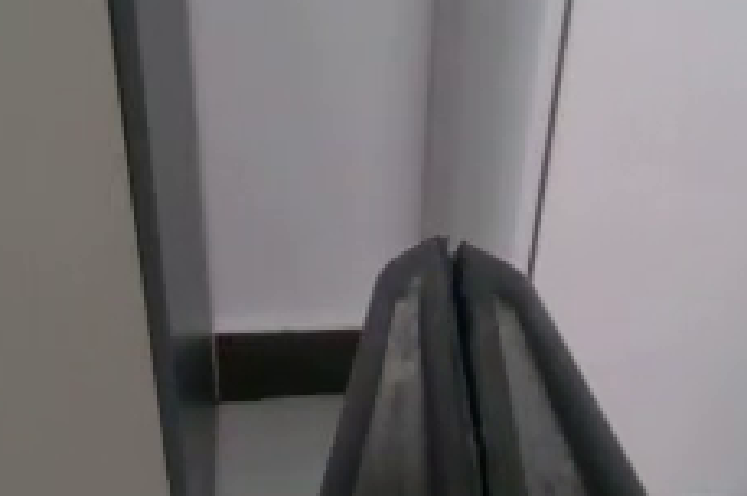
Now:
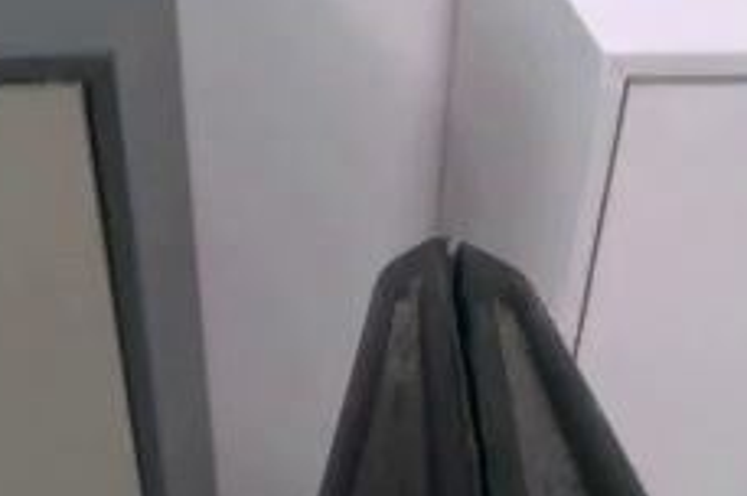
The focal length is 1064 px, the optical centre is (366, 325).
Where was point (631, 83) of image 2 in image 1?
out of view
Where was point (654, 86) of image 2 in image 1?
out of view
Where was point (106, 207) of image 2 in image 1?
out of view
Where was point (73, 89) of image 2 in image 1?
out of view
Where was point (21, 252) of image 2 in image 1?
out of view
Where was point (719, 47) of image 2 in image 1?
out of view
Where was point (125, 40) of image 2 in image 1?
out of view
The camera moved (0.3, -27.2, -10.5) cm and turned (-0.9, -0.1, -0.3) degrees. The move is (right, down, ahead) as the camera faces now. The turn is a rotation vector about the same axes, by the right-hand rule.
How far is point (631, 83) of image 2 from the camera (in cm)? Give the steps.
Same point in image 1: out of view, so can't triangulate
Estimated depth ≈ 37.2 cm
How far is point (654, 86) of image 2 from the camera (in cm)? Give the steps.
Same point in image 1: out of view, so can't triangulate
Estimated depth ≈ 37.4 cm
